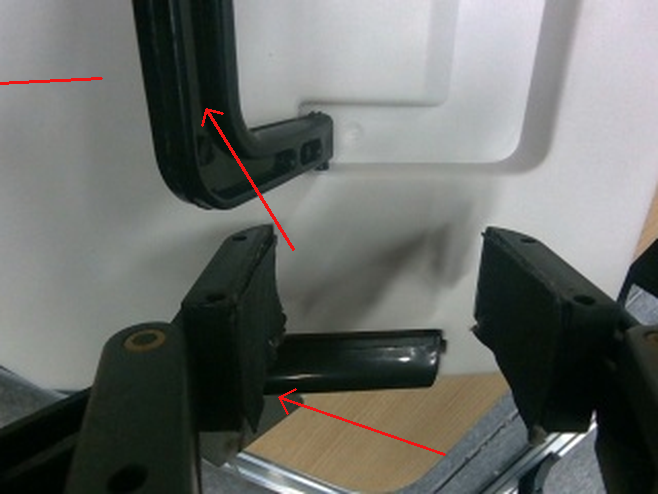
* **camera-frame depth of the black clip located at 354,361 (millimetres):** 122
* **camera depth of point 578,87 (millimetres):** 101
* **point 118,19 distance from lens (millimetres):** 76
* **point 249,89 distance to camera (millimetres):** 95
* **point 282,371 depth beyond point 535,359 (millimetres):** 42
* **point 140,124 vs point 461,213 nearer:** point 140,124
